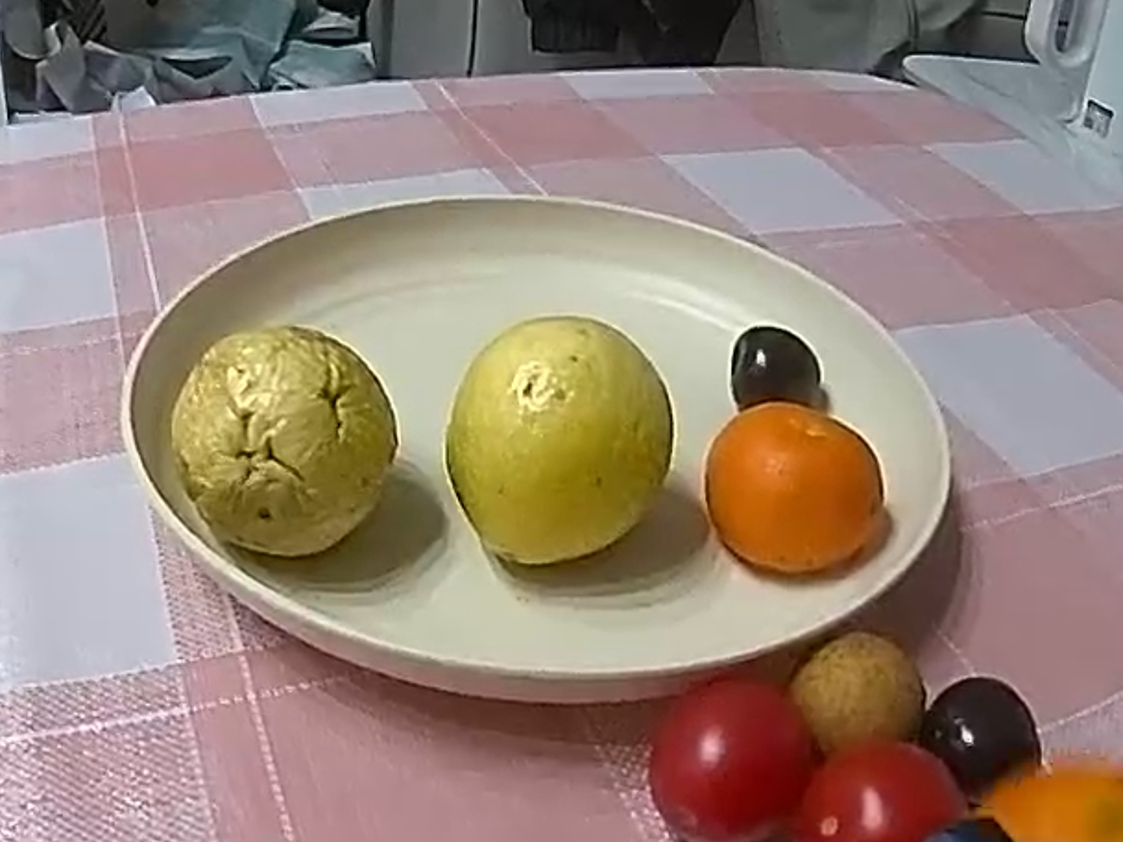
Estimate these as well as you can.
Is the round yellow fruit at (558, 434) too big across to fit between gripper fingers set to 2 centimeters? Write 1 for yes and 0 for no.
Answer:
1
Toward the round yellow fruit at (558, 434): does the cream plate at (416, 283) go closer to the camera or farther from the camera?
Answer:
closer
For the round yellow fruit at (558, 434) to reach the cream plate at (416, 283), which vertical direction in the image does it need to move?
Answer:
up
